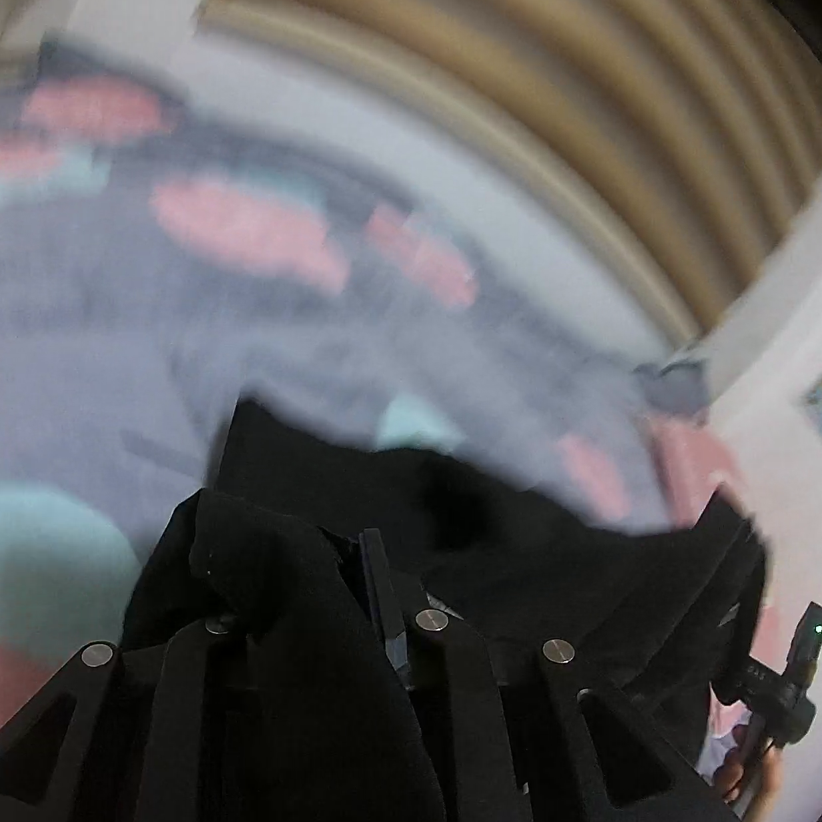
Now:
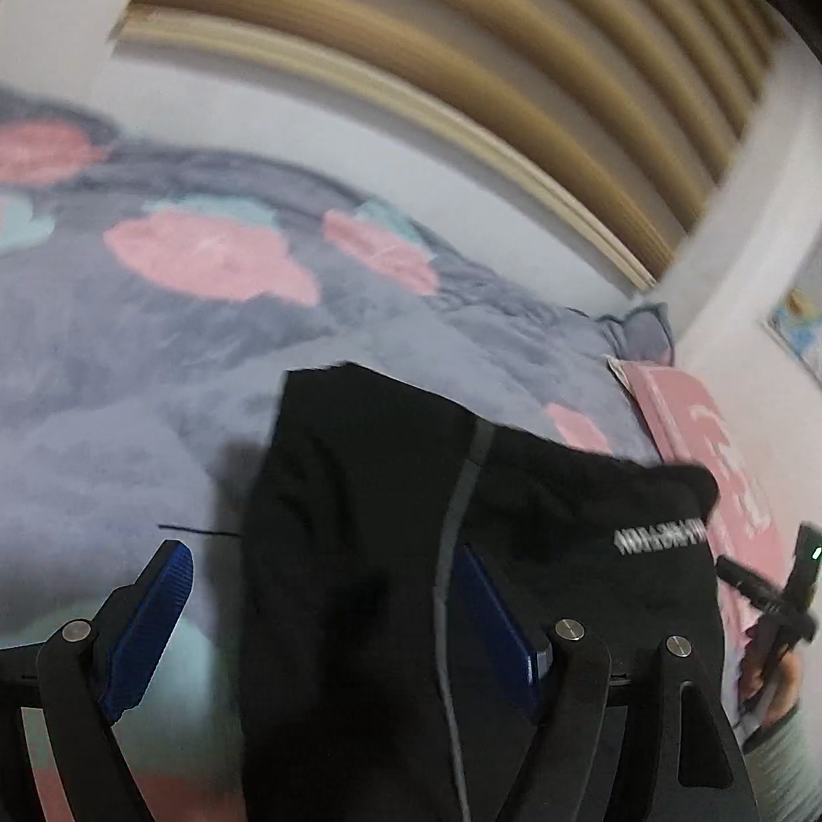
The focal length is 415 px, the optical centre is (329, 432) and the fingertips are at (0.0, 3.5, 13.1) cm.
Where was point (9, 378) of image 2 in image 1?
[31, 294]
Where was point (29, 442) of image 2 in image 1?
[30, 345]
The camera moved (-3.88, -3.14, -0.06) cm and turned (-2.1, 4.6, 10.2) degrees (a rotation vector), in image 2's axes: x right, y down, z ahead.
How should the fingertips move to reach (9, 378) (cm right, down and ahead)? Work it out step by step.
In image 1: (31, 294)
Lens distortion: too large to triangulate
Estimated depth ~ 20.3 cm
Right of the camera ~ -20.3 cm
Down from the camera ~ -3.4 cm
Offset = (right, down, depth) - fingertips = (-20.3, -3.4, 20.3) - (0.0, 3.5, 13.1) = (-20.3, -6.9, 7.2) cm
Would closing now pinch that exact spot? no
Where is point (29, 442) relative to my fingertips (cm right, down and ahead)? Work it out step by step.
In image 1: (30, 345)
Lens distortion: too large to triangulate
Estimated depth ~ 18.7 cm
Right of the camera ~ -16.8 cm
Down from the camera ~ 0.5 cm
Offset = (right, down, depth) - fingertips = (-16.8, 0.5, 18.7) - (0.0, 3.5, 13.1) = (-16.8, -3.0, 5.6) cm
Would closing now pinch that exact spot? no
